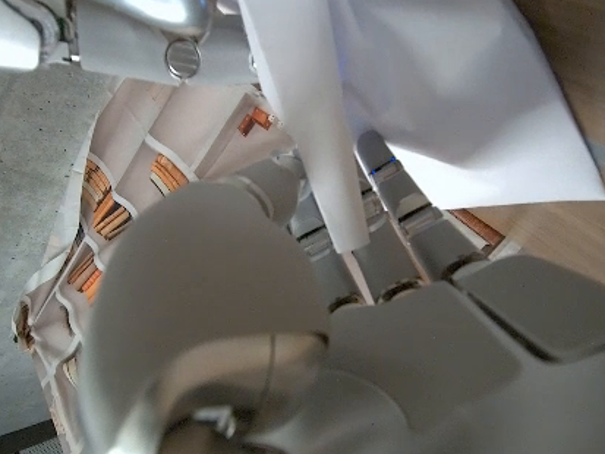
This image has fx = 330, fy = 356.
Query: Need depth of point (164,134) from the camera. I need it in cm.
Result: 70.6 centimeters
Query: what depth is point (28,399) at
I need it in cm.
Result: 119.0 centimeters
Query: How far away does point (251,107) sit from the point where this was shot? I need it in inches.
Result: 24.2 inches
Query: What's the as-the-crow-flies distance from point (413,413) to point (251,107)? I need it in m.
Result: 0.621 meters
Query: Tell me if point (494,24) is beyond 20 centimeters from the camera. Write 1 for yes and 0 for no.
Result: 0
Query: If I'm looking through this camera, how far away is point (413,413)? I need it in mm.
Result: 52 millimeters
